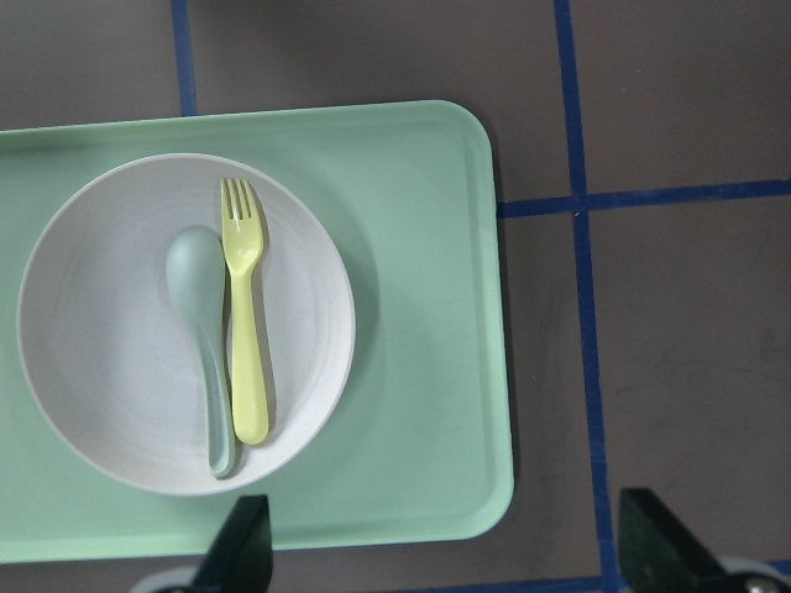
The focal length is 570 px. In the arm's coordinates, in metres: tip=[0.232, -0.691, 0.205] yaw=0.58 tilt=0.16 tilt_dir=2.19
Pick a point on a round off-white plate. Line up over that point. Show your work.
Round off-white plate: at (111, 363)
Where the gripper would land: (423, 409)
Offset right in the picture ≈ -0.192 m
Offset up in the picture ≈ 0.032 m
Picture right, in the arm's axes = (cos(yaw), sin(yaw)) = (cos(0.58), sin(0.58)) = (0.836, 0.548)
Picture up, in the arm's axes = (-sin(yaw), cos(yaw)) = (-0.548, 0.836)
Move = offset right × picture right + offset up × picture up = -0.192 × (0.836, 0.548) + 0.032 × (-0.548, 0.836) = (-0.178, -0.078) m
Goal = tip + move = (0.232, -0.691) + (-0.178, -0.078) = (0.054, -0.769) m
Length of the move = √((-0.178)² + (-0.078)²) = 0.194 m
Lined up to begin with (within 0.02 m)? 0.194 ≥ 0.02, so no
